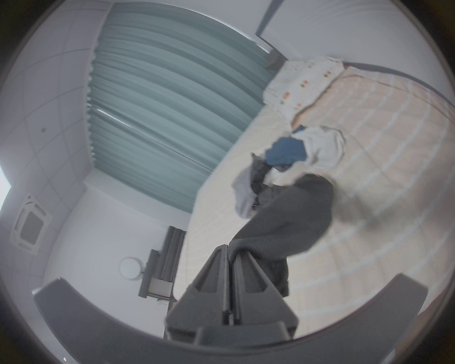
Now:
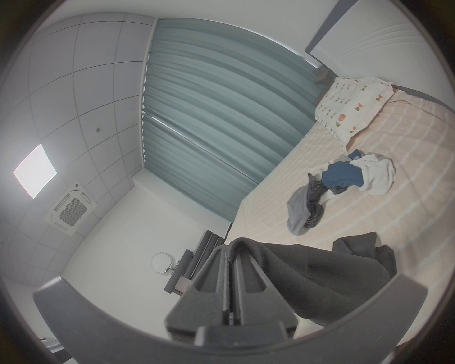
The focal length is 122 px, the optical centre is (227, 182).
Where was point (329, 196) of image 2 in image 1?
[274, 174]
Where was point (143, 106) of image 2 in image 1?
[88, 98]
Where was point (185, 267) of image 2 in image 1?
[153, 268]
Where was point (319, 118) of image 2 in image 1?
[267, 100]
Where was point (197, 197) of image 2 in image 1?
[153, 192]
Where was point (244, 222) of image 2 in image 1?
[201, 212]
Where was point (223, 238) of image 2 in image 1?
[187, 231]
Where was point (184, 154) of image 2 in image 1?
[134, 147]
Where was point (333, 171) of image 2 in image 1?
[276, 148]
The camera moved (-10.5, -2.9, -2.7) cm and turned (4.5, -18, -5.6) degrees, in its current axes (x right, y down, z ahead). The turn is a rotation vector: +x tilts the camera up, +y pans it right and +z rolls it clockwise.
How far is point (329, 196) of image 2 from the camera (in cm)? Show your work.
Same point in image 1: (274, 174)
Lens distortion: too large to triangulate
Depth by eye ≈ 45.5 cm
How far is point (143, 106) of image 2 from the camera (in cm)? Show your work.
Same point in image 1: (88, 98)
Lens distortion: too large to triangulate
Depth by eye ≈ 180.8 cm
